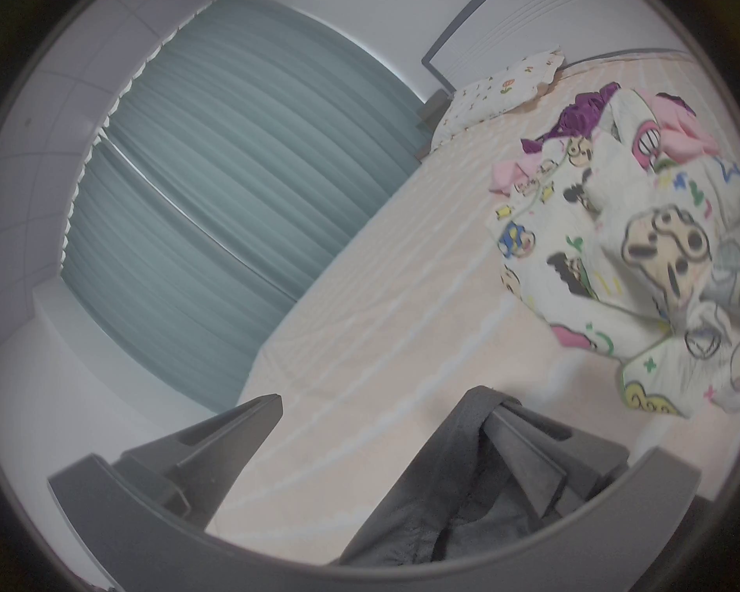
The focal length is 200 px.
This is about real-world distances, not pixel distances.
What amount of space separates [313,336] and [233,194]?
1206mm

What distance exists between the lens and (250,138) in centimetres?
97.5

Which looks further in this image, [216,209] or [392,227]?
[216,209]

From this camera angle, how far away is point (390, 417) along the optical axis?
0.609ft

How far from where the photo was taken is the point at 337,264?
0.89 m

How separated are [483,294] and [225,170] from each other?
1562 millimetres

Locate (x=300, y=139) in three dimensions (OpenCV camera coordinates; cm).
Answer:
(-44.2, -99.6, 105.6)

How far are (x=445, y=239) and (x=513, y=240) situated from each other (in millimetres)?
166

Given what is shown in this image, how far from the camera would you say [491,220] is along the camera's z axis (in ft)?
0.66

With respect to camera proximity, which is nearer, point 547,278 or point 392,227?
point 547,278

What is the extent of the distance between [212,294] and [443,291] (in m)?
1.62

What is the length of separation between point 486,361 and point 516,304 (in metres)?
0.06

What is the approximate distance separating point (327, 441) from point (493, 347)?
223 mm

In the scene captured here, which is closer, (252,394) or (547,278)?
(547,278)

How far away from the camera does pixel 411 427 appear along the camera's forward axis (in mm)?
161

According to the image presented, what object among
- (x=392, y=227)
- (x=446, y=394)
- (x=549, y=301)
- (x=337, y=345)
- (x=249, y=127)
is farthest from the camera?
(x=249, y=127)

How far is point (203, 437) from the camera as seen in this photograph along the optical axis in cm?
4.3

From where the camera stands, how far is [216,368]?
147.1 cm

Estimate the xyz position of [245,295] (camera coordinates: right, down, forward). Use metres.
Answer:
(-0.902, -0.006, 1.328)

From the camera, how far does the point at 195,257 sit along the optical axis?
1.15 metres

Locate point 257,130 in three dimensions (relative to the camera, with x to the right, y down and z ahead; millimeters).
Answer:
(-719, -1055, 966)

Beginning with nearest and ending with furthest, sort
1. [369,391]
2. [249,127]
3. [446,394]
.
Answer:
[446,394], [369,391], [249,127]

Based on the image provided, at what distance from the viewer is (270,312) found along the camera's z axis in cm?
141.6
